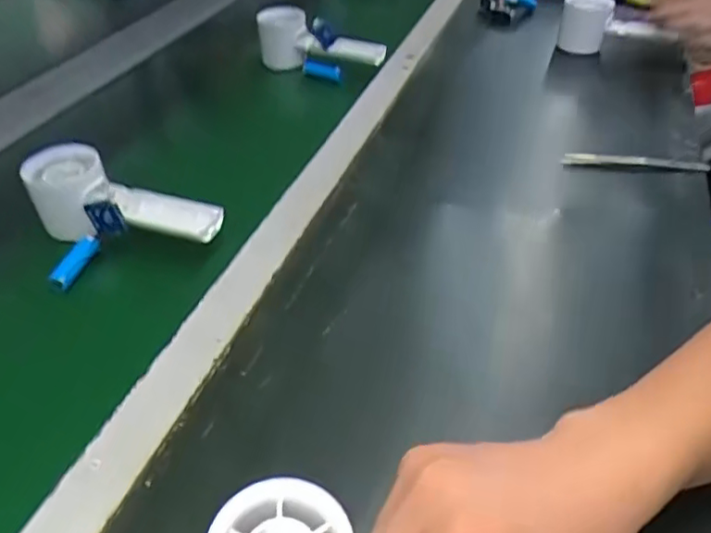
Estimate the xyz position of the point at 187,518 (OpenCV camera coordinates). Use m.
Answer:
(-0.084, 0.127, 0.301)

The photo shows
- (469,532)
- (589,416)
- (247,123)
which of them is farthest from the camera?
(247,123)

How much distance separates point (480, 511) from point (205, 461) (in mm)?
182

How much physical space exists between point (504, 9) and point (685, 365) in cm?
65.8

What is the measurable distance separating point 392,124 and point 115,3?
2.268 feet

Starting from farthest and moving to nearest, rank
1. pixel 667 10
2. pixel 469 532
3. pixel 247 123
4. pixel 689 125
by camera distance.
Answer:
pixel 247 123
pixel 689 125
pixel 667 10
pixel 469 532

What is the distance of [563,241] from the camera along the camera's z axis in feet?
1.482

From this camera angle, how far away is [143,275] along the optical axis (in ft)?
1.767

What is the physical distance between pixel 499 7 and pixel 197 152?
0.990m

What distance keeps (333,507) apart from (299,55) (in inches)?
23.09

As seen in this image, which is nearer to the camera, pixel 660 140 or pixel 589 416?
pixel 589 416

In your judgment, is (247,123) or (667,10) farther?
(247,123)

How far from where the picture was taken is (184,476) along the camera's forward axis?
31.8 cm

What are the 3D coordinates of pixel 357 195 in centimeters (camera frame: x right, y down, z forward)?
(0.2, -6.0, 50.4)

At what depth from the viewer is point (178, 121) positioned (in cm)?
162.6

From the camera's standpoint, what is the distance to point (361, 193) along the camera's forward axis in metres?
0.507

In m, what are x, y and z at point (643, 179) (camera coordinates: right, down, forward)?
(0.258, -0.077, 0.536)

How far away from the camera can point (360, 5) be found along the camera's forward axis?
1.068 meters

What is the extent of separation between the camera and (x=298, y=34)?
71.0cm

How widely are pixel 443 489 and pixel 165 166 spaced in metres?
1.556

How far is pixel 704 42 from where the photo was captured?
0.698 m

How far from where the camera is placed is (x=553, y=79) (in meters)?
0.785

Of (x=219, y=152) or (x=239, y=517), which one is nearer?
(x=239, y=517)
